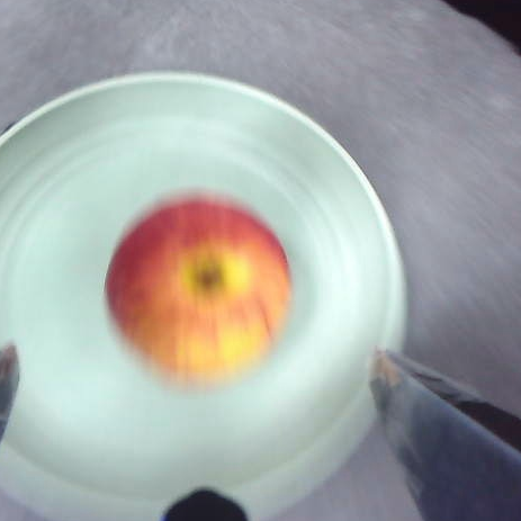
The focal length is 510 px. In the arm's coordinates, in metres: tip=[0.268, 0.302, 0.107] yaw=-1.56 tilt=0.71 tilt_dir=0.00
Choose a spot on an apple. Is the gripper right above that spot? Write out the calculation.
Apple: at (199, 278)
Where the gripper would land: (193, 380)
Error right in the picture ≈ 0.001 m
Error up in the picture ≈ 0.032 m
Picture right, in the arm's axes = (cos(yaw), sin(yaw)) = (cos(-1.56), sin(-1.56)) = (0.011, -1.000)
Picture up, in the arm's axes = (-sin(yaw), cos(yaw)) = (1.000, 0.011)
Move = error right × picture right + error up × picture up = 0.001 × (0.011, -1.000) + 0.032 × (1.000, 0.011) = (0.032, -0.001) m
New position = tip + move = (0.268, 0.302) + (0.032, -0.001) = (0.300, 0.301) m
Length of the move = √(0.032² + (-0.001)²) = 0.032 m
Lined up (within 0.02 m)? 0.032 ≥ 0.02, so no
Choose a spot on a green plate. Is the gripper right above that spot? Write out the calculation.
Green plate: at (106, 443)
Where the gripper would land: (193, 380)
Error right in the picture ≈ -0.036 m
Error up in the picture ≈ -0.021 m
Picture right, in the arm's axes = (cos(yaw), sin(yaw)) = (cos(-1.56), sin(-1.56)) = (0.011, -1.000)
Picture up, in the arm's axes = (-sin(yaw), cos(yaw)) = (1.000, 0.011)
Move = error right × picture right + error up × picture up = -0.036 × (0.011, -1.000) + (-0.021) × (1.000, 0.011) = (-0.021, 0.036) m
New position = tip + move = (0.268, 0.302) + (-0.021, 0.036) = (0.247, 0.338) m
Length of the move = √((-0.021)² + 0.036²) = 0.042 m
Lined up (within 0.02 m)? 0.042 ≥ 0.02, so no
